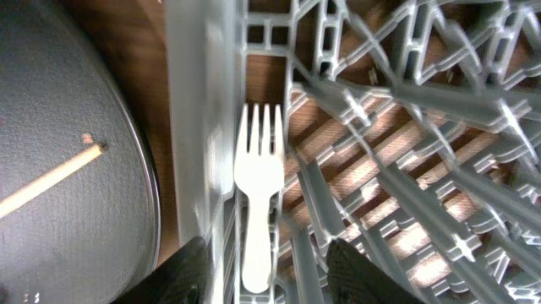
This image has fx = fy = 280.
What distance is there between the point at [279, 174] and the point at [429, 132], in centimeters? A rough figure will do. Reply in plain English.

The distance from the point at [279, 174] to the point at [429, 132] is 10 cm.

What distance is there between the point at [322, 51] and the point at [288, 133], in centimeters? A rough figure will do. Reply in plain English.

The distance from the point at [322, 51] to the point at [288, 133] is 5 cm.

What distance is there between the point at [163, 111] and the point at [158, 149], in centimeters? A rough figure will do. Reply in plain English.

The distance from the point at [163, 111] to the point at [158, 149] is 3 cm.

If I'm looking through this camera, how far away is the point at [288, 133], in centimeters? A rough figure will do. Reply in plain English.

Measured from the camera, the point at [288, 133] is 18 cm away.

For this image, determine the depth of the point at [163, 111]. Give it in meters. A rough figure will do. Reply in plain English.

The point at [163, 111] has a depth from the camera of 0.18 m.

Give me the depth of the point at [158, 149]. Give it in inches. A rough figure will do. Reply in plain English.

The estimated depth of the point at [158, 149] from the camera is 7 in.

